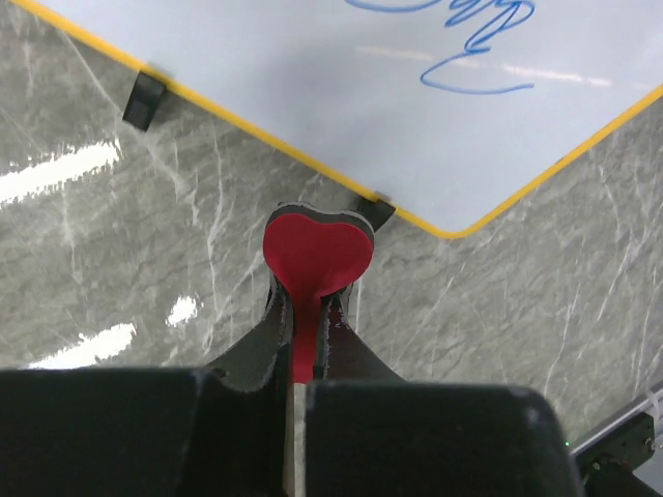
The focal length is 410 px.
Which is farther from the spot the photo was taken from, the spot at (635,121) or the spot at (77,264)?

The spot at (635,121) is farther.

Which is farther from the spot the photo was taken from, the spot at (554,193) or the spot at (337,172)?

The spot at (554,193) is farther.

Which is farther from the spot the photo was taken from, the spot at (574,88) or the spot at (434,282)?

The spot at (434,282) is farther.

